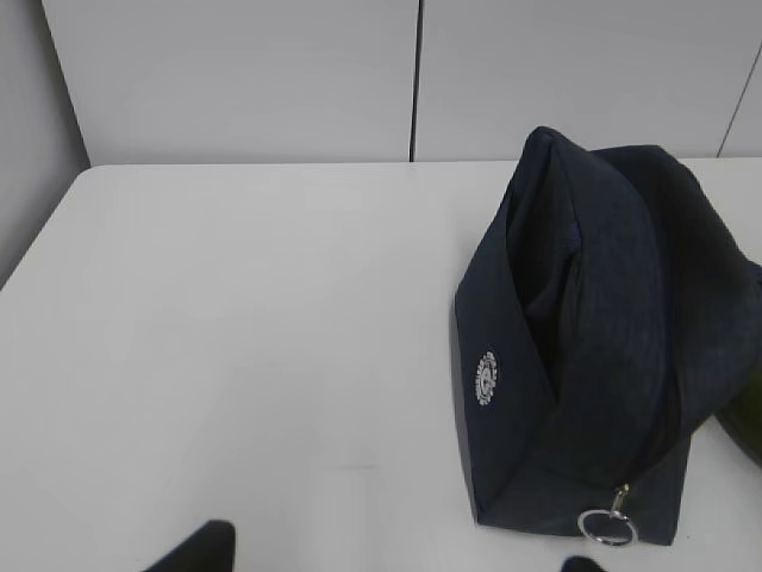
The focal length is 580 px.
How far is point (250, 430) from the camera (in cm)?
44.2
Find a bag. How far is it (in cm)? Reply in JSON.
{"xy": [595, 323], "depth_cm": 30.5}
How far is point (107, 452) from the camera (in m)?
0.431
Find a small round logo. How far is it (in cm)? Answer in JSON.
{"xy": [486, 379], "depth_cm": 40.6}
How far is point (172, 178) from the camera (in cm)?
69.7
